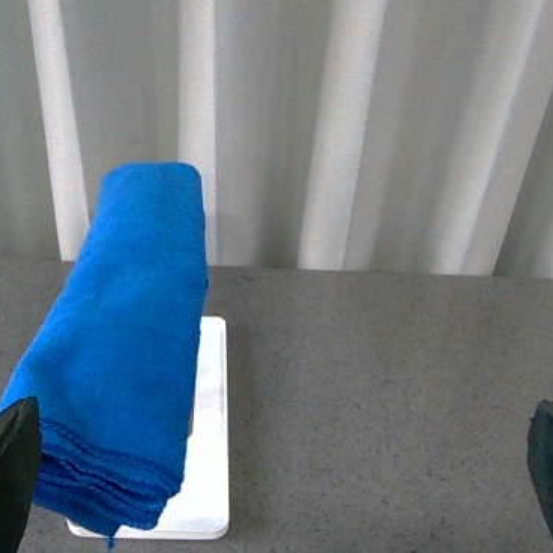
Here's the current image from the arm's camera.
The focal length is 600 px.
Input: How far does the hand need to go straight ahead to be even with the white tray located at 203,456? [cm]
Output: 25.6
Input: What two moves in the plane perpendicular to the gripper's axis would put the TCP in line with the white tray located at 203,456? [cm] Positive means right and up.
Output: [-2.5, -26.2]
